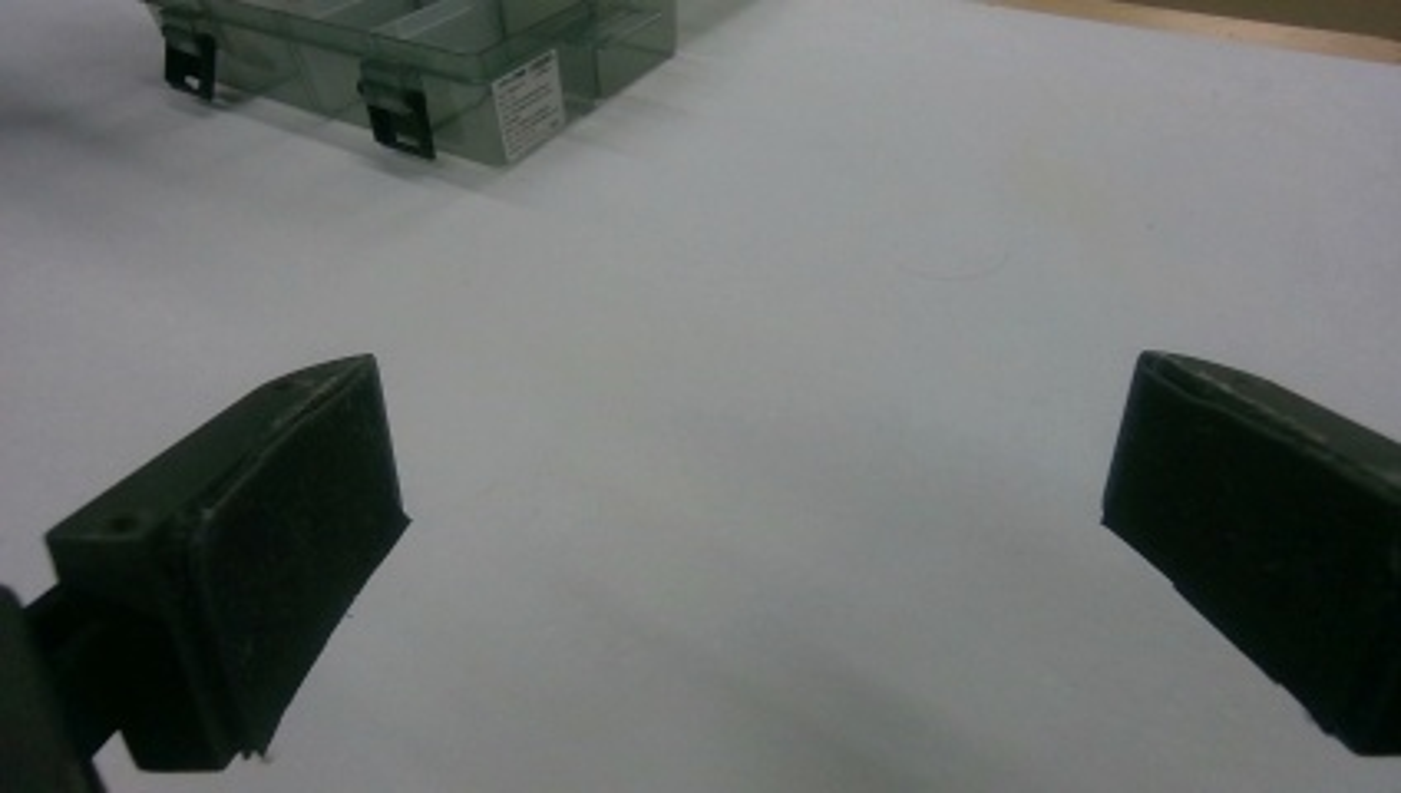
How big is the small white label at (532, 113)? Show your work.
True size ≈ 2.9 cm
Endpoints: (523, 66), (538, 144)
Apparent size = √((538 − 523)² + (144 − 66)²) = 79 px
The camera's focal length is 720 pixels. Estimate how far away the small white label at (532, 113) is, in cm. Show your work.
Distance = focal length × true size ÷ apparent size = 720 × 2.9 ÷ 79 = 26.4 cm
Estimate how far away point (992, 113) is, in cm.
28.7
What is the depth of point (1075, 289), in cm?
21.0
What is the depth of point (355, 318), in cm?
20.8
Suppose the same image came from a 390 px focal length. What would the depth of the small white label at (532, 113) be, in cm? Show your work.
Distance = focal length × true size ÷ apparent size = 390 × 2.9 ÷ 79 = 14.3 cm
